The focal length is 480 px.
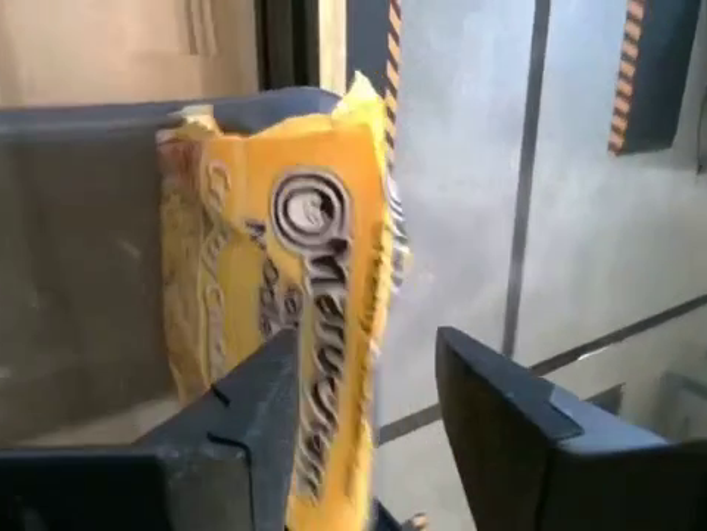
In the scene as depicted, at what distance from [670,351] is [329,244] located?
3.141 metres

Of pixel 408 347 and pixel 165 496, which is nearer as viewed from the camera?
pixel 165 496

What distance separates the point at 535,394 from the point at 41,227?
0.580 ft

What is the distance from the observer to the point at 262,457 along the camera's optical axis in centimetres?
6.5

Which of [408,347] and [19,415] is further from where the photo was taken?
[408,347]

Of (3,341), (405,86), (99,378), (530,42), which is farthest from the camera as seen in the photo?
(530,42)

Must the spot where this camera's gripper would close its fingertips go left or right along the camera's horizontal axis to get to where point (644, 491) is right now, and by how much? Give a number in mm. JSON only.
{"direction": "right", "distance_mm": 23}

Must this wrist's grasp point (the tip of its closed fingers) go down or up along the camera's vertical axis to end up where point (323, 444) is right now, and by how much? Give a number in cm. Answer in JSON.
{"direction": "down", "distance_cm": 3.0}

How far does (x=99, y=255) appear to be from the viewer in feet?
0.605

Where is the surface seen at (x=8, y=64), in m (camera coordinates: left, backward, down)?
(0.117, -0.154, -0.068)

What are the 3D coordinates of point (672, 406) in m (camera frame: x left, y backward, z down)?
(-1.879, -2.896, 0.831)

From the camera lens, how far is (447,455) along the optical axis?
1.789 m

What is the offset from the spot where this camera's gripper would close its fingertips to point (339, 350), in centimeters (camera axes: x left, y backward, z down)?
(0.9, -1.5, 0.4)

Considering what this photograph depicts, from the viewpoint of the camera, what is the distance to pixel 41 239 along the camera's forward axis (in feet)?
0.564

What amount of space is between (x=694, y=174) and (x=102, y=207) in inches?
108.38

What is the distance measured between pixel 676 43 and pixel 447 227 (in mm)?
1325

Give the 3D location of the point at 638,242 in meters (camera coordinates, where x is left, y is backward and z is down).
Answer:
(-1.262, -2.173, -0.102)

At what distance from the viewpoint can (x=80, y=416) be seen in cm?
19.5

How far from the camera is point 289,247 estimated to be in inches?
4.93

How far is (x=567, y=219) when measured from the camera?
182.8 cm

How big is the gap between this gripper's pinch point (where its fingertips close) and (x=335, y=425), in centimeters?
3.3

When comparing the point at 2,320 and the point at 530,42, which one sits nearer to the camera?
the point at 2,320

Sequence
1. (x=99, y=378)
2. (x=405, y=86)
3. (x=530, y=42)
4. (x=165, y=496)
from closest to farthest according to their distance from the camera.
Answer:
(x=165, y=496)
(x=99, y=378)
(x=405, y=86)
(x=530, y=42)

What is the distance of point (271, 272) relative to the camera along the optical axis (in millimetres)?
132

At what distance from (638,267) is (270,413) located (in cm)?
253.0

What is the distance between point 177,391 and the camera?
21.4 centimetres

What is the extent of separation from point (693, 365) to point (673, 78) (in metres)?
1.780
